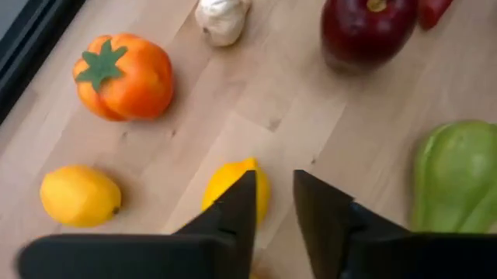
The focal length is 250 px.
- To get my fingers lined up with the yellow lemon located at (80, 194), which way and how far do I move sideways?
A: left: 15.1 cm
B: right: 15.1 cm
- A: left: 15.1 cm
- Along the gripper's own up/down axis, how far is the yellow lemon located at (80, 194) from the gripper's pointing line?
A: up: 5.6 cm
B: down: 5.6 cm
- B: down: 5.6 cm
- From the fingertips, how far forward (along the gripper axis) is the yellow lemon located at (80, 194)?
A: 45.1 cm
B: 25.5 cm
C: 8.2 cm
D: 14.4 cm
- C: 8.2 cm
